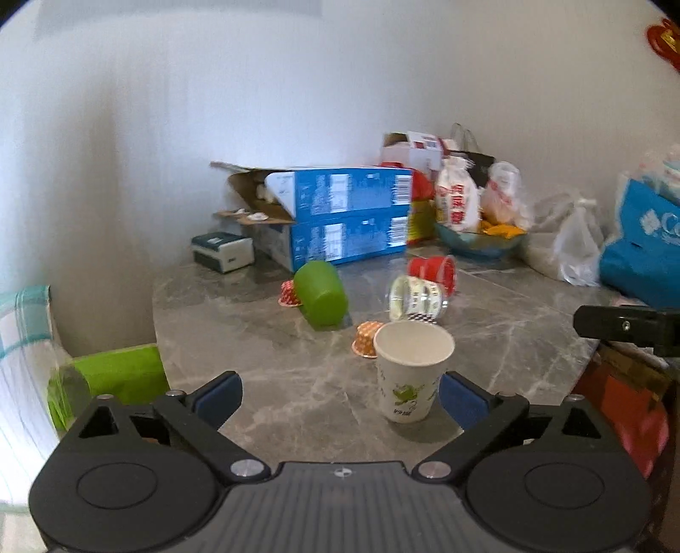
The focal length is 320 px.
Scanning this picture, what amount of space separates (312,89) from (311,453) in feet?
2.853

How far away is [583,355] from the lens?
1.156 feet

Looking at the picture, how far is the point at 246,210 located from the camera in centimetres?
69.5

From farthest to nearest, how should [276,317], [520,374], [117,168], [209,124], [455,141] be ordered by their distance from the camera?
1. [455,141]
2. [209,124]
3. [117,168]
4. [276,317]
5. [520,374]

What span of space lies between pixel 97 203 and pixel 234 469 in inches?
29.70

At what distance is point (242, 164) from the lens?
0.722 meters

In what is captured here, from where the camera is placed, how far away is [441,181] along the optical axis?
69.4 cm

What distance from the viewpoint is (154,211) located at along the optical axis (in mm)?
631

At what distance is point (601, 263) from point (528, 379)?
486 mm

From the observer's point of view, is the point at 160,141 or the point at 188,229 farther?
the point at 188,229

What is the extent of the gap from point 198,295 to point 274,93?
0.556 metres

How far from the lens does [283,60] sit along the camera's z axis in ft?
2.168

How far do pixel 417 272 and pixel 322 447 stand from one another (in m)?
0.345

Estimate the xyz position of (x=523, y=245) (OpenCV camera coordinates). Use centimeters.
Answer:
(45.3, -13.1, 68.1)

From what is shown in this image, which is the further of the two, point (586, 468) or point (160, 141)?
point (160, 141)

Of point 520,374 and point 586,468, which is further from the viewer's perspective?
point 520,374

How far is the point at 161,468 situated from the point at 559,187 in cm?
96.5

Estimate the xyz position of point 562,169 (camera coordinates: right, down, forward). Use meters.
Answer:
(0.738, -0.430, 0.796)

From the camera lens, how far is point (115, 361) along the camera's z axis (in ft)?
1.263

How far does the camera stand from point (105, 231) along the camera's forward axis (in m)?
0.572

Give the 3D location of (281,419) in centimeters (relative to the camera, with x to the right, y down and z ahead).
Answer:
(-5.6, 11.6, 28.8)

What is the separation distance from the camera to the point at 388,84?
2.851 ft

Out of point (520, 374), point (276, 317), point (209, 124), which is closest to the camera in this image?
point (520, 374)
